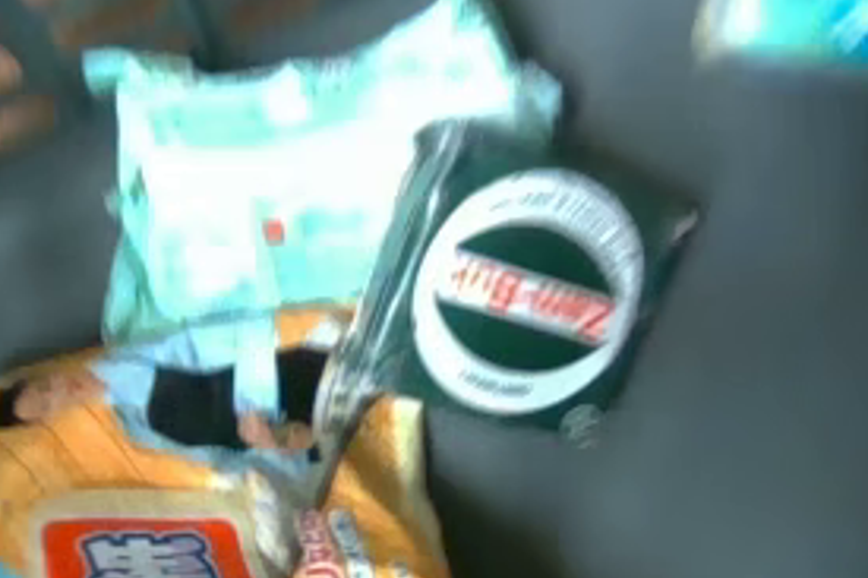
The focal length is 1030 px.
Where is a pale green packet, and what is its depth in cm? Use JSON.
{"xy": [263, 153], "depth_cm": 23.4}
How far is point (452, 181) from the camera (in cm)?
21.9
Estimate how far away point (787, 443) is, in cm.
26.9
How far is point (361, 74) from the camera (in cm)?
23.5
